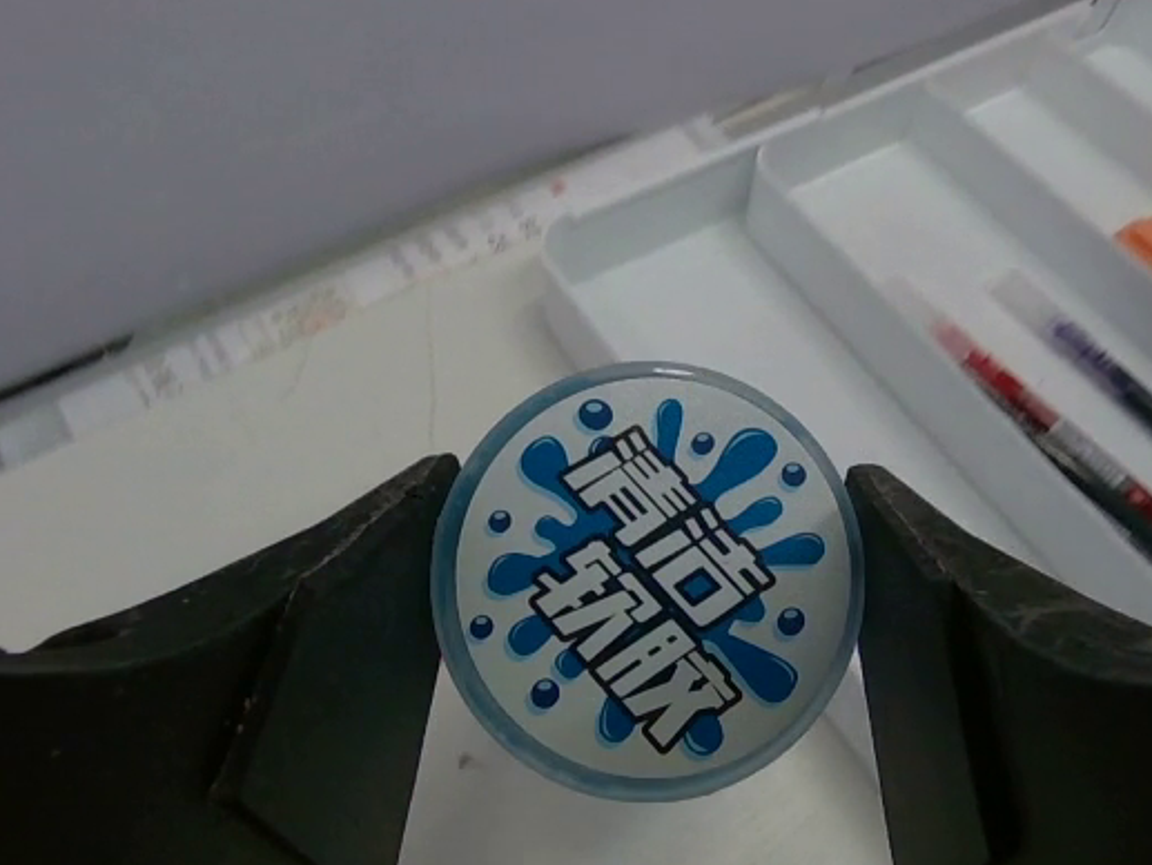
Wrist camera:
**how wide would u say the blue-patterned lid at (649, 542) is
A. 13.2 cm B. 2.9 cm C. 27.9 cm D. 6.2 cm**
D

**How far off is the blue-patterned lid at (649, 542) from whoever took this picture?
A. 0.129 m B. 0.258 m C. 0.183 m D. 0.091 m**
A

